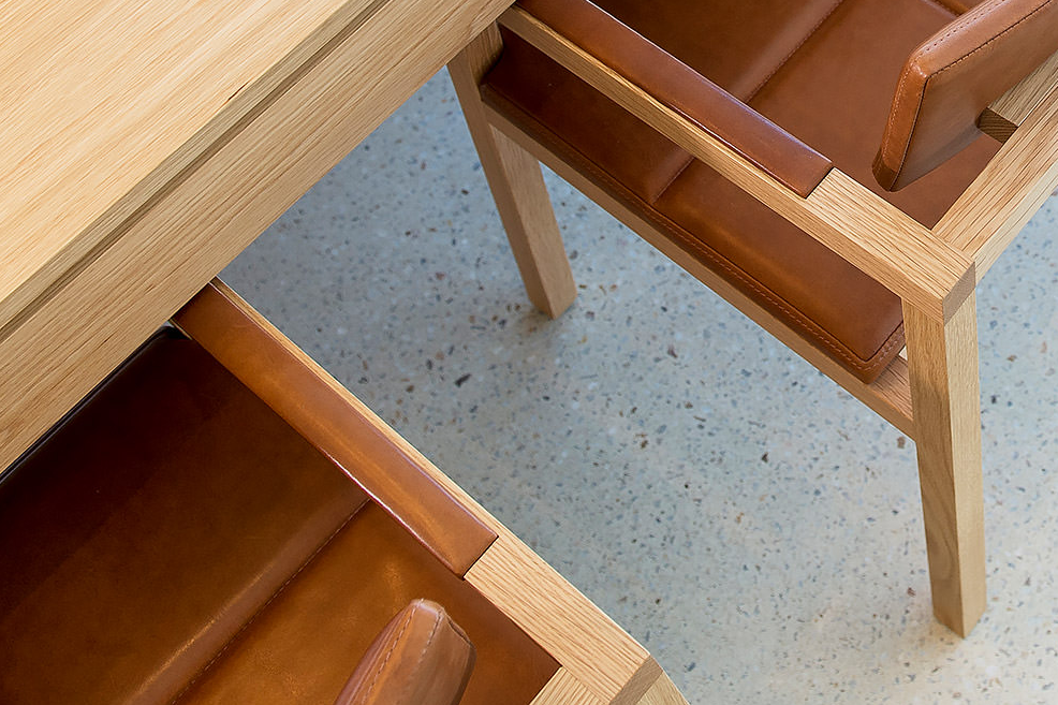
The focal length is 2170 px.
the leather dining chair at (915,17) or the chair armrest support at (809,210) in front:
The chair armrest support
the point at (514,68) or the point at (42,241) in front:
The point at (42,241)
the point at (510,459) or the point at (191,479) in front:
The point at (191,479)
